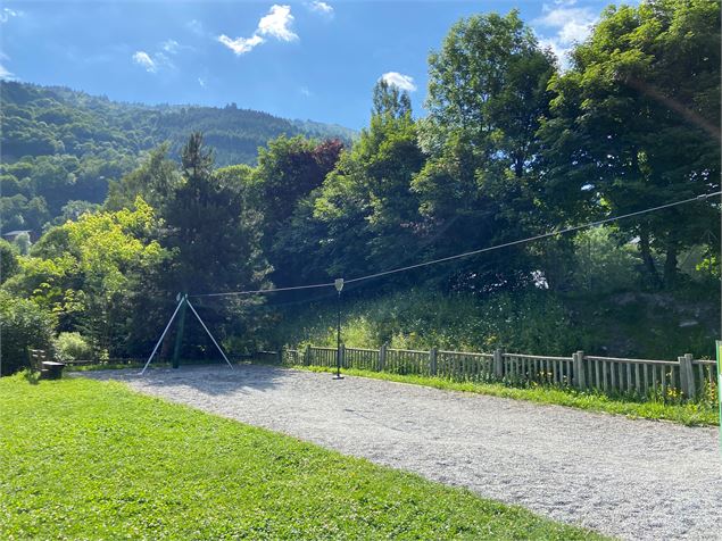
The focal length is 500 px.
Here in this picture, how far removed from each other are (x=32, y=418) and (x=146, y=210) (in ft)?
62.0

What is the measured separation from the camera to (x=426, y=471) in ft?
18.3

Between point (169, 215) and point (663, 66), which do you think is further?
point (169, 215)

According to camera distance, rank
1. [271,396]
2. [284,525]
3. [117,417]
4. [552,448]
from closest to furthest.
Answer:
[284,525]
[552,448]
[117,417]
[271,396]

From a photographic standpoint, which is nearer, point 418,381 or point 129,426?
point 129,426

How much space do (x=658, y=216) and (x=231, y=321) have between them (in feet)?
53.8

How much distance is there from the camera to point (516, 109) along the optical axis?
18.5m

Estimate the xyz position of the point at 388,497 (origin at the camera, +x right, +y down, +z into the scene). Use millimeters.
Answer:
(251, 2086, 4609)

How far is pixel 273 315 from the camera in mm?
23625

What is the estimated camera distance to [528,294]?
17.6m

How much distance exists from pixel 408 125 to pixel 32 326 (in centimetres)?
1770

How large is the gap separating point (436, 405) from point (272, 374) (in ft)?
23.8

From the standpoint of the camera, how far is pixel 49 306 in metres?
21.7

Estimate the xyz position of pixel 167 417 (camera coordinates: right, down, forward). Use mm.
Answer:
(-3146, 2396, 8156)

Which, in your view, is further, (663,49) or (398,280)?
(398,280)

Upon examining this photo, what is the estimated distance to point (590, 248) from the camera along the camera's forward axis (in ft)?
88.2

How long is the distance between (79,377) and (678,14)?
19.3 meters

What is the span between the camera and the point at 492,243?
18500 millimetres

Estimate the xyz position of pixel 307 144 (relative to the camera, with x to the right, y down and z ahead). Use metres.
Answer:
(-3.23, -7.60, 30.30)

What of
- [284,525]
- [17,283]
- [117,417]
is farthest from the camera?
[17,283]

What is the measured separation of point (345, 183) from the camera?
24516 mm

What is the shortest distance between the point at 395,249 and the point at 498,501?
16.9 metres

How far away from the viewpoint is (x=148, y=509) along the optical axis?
4.27m
